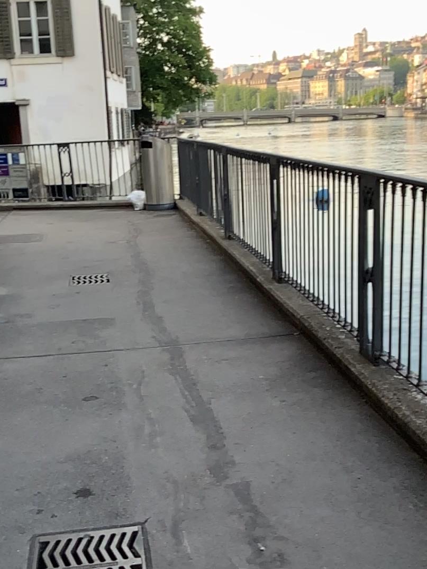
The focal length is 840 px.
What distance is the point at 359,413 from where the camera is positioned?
13.7ft

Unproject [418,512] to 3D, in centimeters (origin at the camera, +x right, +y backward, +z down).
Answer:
(76, -309, 85)

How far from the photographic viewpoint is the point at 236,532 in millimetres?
3001

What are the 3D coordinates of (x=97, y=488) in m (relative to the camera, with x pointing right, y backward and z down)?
(-0.48, -3.41, 0.84)

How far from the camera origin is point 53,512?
3.22 meters

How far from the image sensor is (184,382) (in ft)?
15.3

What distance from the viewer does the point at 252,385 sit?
4.59 meters

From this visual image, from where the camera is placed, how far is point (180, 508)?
3.21m

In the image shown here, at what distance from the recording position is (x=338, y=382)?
185 inches

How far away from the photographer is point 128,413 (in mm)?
4225

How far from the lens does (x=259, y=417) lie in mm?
4119
